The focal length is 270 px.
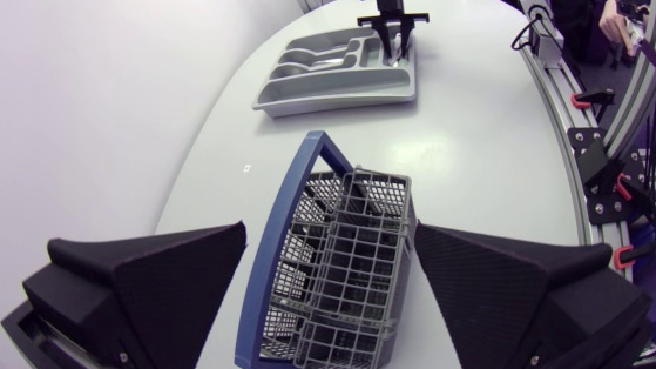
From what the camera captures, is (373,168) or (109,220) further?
(109,220)

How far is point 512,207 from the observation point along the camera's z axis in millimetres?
316

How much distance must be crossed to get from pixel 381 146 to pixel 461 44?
347 mm

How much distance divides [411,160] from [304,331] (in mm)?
311

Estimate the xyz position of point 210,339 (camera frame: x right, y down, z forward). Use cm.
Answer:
(-20.8, 28.2, 38.7)

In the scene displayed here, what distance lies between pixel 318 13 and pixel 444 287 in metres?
1.044

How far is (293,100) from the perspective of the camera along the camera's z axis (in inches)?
20.59

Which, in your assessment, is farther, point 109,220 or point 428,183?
point 109,220

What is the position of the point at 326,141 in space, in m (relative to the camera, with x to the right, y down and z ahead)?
(-0.001, -0.039, 0.238)

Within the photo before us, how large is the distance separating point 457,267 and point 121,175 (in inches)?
27.59

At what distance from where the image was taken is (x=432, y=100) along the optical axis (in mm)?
462

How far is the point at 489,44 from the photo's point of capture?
476 mm

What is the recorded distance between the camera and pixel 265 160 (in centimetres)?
55.0

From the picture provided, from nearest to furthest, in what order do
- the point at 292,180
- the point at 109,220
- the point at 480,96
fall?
the point at 292,180
the point at 480,96
the point at 109,220

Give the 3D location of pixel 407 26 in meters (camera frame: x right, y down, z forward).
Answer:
(0.172, -0.334, 0.477)

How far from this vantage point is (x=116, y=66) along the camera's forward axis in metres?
0.458

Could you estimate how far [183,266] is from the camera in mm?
63

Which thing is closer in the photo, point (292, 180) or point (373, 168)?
point (292, 180)

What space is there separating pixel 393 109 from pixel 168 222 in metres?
0.590

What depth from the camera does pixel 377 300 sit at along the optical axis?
0.330 m

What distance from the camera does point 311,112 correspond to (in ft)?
1.859

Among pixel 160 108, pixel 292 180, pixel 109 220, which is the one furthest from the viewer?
pixel 160 108

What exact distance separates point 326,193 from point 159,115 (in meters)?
0.584
